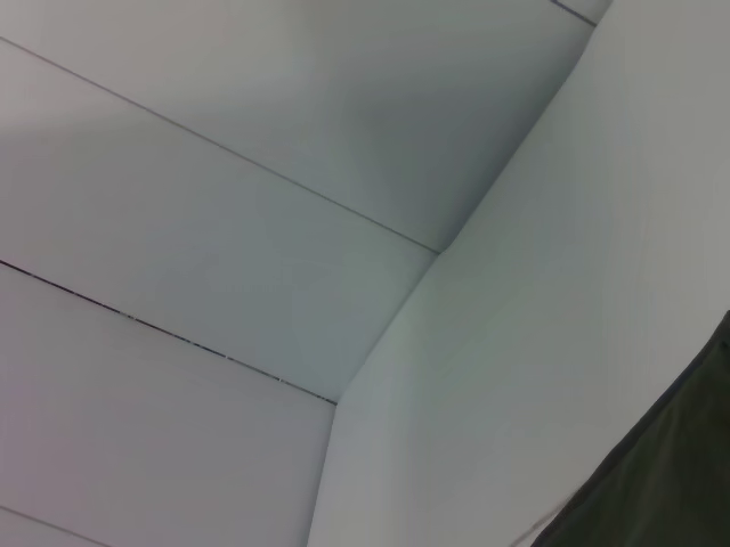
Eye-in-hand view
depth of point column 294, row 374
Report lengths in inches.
50.1
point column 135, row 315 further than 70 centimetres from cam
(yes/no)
Yes
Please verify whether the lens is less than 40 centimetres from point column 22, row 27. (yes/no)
No
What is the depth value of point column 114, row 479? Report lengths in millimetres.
1032
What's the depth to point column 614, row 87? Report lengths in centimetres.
76.1
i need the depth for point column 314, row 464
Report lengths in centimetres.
121.5
